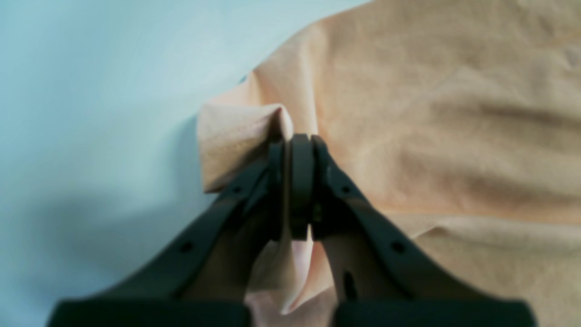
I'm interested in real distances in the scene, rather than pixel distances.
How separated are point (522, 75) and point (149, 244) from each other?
0.833 feet

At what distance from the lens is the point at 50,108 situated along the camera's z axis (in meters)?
0.18

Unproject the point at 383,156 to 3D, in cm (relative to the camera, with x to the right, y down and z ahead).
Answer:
(4.9, -0.6, 13.8)

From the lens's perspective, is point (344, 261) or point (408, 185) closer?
point (344, 261)

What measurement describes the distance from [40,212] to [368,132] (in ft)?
0.78

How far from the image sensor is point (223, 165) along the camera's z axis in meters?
0.12

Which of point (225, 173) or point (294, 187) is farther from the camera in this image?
point (225, 173)

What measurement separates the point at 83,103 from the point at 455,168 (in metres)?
0.25

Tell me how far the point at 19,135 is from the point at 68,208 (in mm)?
71

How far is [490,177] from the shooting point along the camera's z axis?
13.5 centimetres

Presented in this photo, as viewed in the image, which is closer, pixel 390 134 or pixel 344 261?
pixel 344 261

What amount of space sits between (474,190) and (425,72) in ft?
0.24

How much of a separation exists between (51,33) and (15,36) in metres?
0.04

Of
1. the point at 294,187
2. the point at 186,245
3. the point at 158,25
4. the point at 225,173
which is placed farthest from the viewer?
the point at 158,25

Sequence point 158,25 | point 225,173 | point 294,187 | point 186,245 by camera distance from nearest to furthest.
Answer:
point 186,245, point 294,187, point 225,173, point 158,25

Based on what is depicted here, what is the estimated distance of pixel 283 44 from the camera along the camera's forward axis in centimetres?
14.8

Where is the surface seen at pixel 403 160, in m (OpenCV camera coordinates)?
(0.060, -0.003, 0.137)

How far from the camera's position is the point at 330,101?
0.470 ft

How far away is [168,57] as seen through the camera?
163 mm

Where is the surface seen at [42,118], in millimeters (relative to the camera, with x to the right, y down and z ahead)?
(-185, -35, 178)

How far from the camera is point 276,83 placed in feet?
0.46

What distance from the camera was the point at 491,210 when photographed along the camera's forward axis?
0.445 ft

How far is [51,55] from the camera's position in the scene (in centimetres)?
17.8
